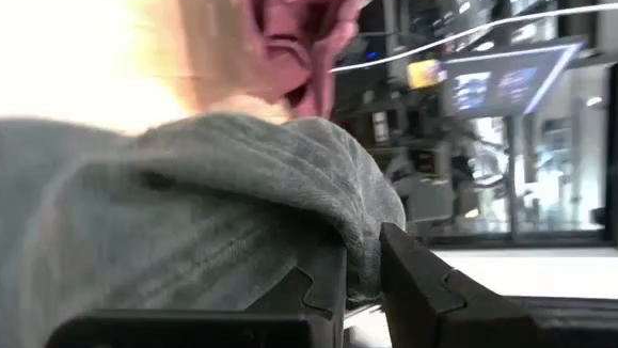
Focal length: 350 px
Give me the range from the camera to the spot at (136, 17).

around 34.7 centimeters

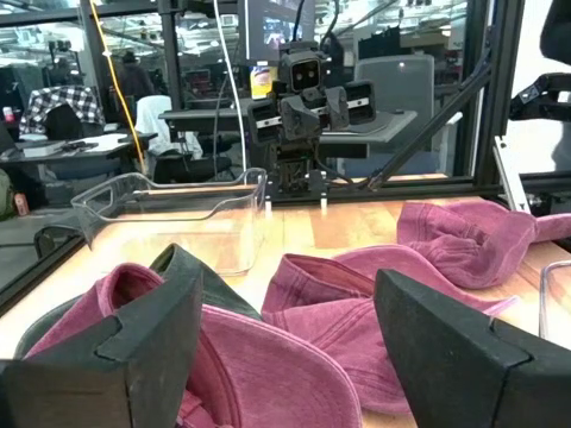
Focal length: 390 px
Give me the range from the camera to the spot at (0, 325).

around 43.0 centimeters

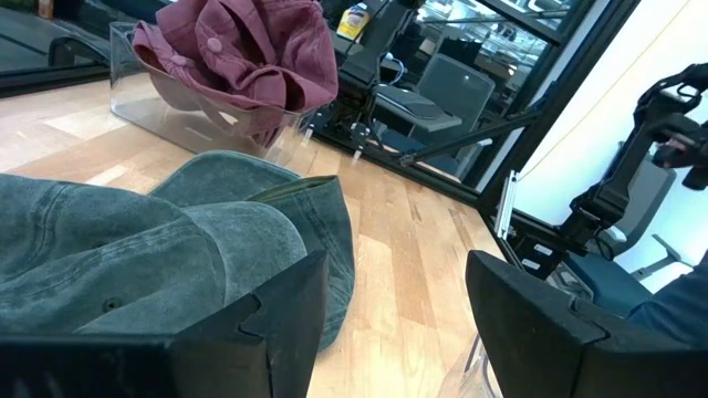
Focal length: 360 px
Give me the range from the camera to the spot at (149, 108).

around 47.3 centimeters

